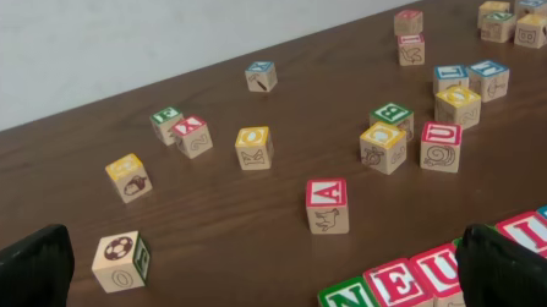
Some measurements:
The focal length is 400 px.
Input: Horizontally speaking, is the ball-picture cube seen at (126, 171) right of the tool tip? (Y/N)
Output: N
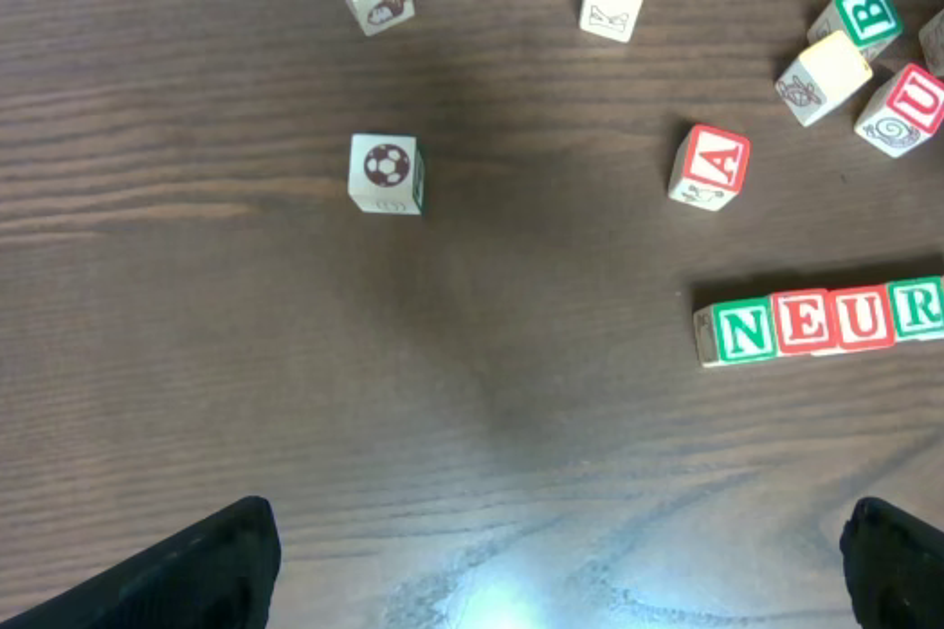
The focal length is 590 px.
Input: Horizontally speaking, is the cube seen at (829, 71) right of the tool tip? (Y/N)
Output: Y
